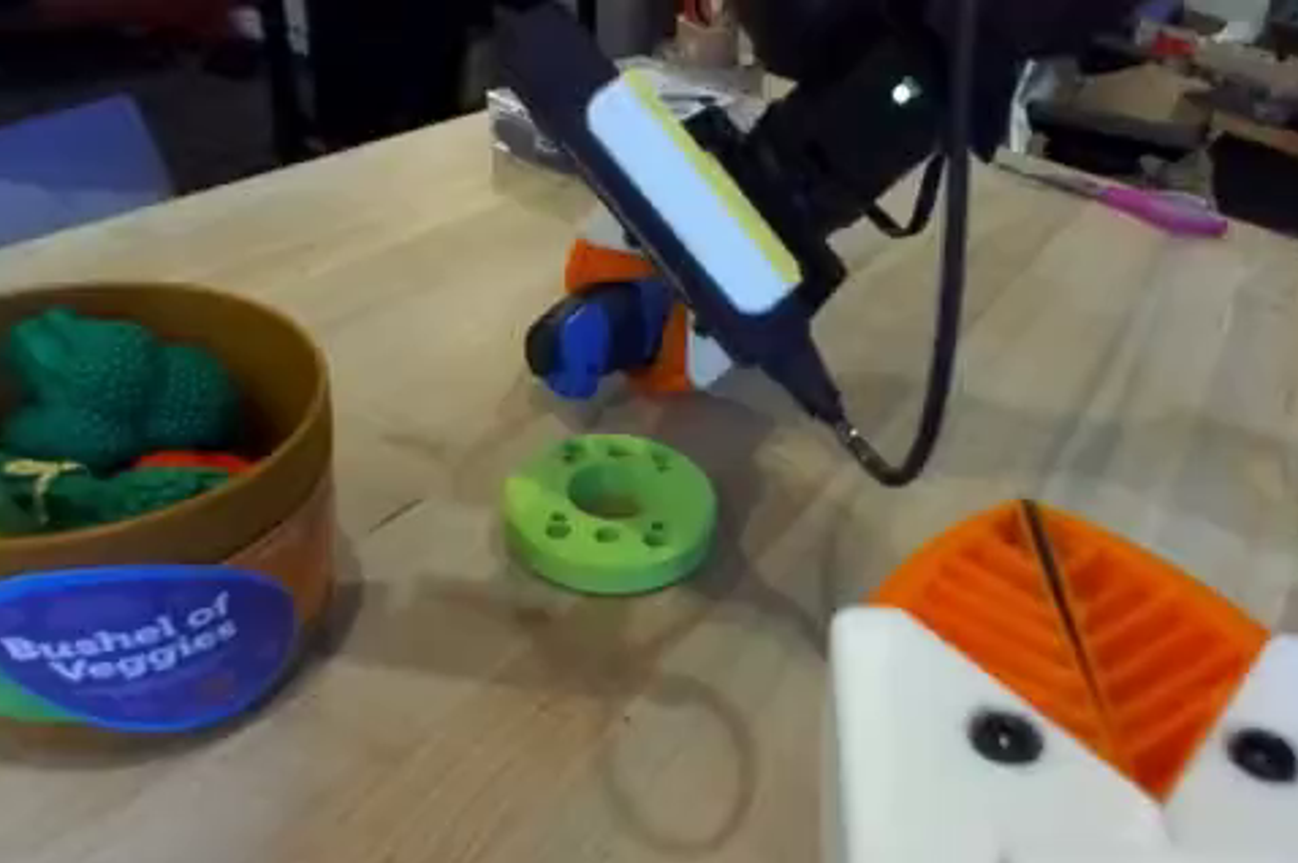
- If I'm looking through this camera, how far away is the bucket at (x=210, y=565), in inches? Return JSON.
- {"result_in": 10.7}
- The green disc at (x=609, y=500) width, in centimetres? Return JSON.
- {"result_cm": 8.5}
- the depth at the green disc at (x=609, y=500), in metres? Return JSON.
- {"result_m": 0.430}
